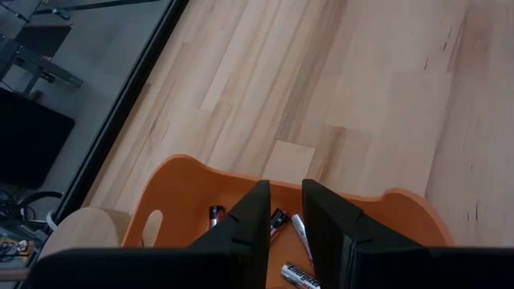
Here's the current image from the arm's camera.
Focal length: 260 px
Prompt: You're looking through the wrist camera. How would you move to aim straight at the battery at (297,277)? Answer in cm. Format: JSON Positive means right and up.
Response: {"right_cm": 1.9, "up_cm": -10.3}

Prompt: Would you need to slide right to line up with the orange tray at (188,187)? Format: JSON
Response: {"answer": false}

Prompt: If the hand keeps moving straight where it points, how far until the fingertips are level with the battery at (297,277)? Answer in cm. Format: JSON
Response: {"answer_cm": 5.3}

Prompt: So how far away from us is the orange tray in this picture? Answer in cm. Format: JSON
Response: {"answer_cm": 22.7}

